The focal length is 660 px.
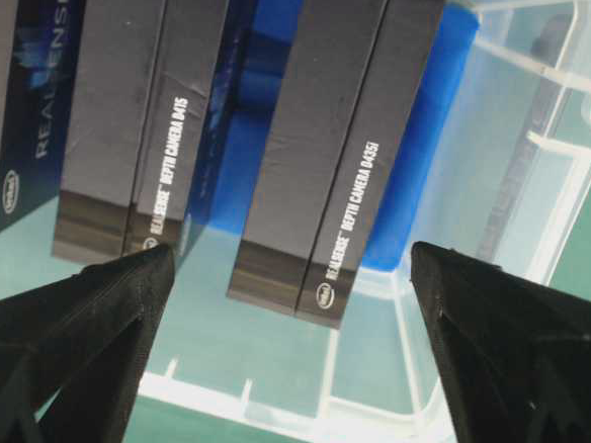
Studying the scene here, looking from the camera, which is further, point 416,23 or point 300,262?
point 300,262

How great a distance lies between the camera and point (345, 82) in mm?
262

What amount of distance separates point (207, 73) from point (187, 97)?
13mm

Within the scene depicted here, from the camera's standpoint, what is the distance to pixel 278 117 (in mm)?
269

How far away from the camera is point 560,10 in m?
0.222

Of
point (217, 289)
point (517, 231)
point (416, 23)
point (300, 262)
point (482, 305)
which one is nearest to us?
point (482, 305)

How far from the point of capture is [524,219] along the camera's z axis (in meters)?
0.220

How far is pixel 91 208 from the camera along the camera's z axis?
0.287 m

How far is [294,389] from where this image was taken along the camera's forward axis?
26.5 cm

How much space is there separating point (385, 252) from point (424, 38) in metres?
0.146

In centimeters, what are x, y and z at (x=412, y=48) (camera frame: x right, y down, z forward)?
(4.5, -6.7, 25.6)

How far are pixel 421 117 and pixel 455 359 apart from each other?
0.769ft

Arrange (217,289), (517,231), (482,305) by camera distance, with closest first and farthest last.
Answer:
(482,305)
(517,231)
(217,289)

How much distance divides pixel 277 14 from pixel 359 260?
14.4cm

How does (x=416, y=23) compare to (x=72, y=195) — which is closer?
(x=416, y=23)

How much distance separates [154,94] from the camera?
27.2cm

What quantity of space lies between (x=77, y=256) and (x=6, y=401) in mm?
218

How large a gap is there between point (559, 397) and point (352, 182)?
19.0 centimetres

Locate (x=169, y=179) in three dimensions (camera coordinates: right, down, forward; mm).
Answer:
(-54, -18, 281)

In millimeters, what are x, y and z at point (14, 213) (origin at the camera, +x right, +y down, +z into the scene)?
(-136, -4, 319)

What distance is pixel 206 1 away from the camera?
0.261 m

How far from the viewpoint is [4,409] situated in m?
0.084
